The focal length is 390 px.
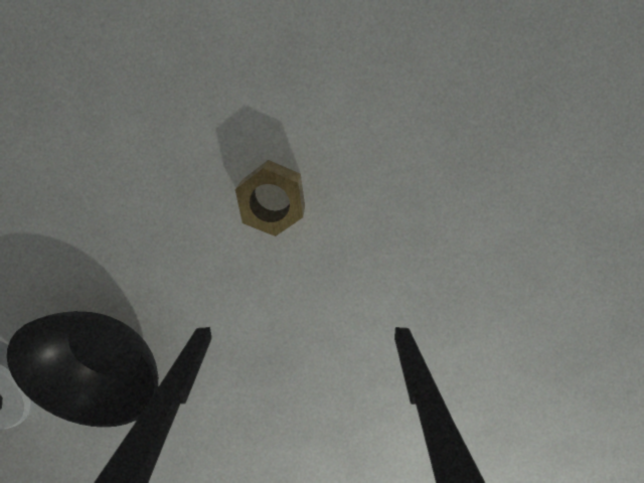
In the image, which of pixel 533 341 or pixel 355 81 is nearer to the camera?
pixel 355 81

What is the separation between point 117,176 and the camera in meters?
0.252

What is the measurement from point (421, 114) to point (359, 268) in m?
0.111

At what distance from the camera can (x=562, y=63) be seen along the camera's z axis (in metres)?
0.217

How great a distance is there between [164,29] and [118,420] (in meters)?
0.285

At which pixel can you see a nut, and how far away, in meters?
[264,214], 0.249 meters

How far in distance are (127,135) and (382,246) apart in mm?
180

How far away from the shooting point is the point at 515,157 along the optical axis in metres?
0.241

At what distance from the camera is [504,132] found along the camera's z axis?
234 mm

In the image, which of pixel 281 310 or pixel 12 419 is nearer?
pixel 281 310

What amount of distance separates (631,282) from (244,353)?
0.965ft

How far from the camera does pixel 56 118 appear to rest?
0.237 m

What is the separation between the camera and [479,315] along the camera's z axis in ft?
0.961

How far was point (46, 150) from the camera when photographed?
0.805 ft

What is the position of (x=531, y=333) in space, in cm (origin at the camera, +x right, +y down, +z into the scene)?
(16.2, 7.1, 29.9)

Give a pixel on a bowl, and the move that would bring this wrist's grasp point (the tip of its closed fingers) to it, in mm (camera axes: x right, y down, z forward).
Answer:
(84,367), offset (-187, 64, 150)

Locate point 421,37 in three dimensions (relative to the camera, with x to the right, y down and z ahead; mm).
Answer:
(55, -112, 213)

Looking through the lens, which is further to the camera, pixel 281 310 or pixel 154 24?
pixel 281 310

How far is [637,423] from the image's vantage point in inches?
13.33
